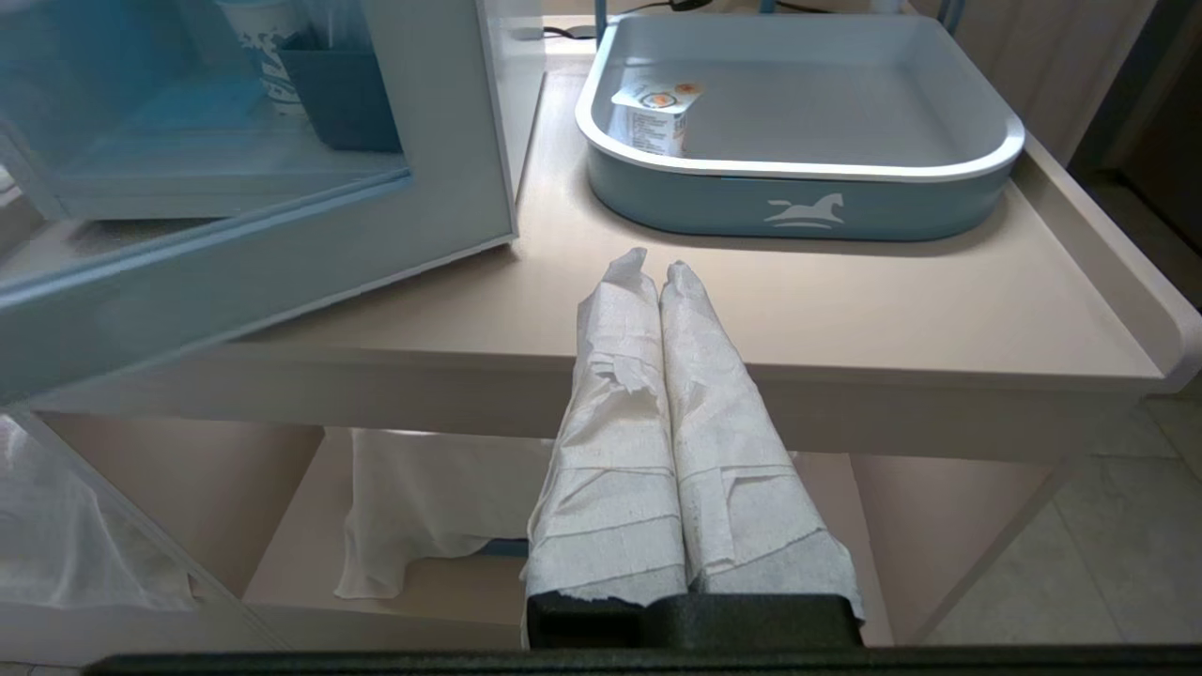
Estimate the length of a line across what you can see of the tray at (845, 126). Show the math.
Physical size ≈ 34.9 cm
Endpoints: (575, 120), (1024, 131)
Size in pixels = √((1024 - 575)² + (131 - 120)²) = 449 px
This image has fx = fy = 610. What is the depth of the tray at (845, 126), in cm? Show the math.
Depth = focal length × physical size / size in pixels = 610 × 34.9 / 449 = 47.4 cm
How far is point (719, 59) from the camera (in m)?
0.705
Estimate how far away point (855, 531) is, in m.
0.828
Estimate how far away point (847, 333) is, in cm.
39.6
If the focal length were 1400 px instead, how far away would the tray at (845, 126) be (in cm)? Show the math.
Depth = focal length × physical size / size in pixels = 1400 × 34.9 / 449 = 108.8 cm
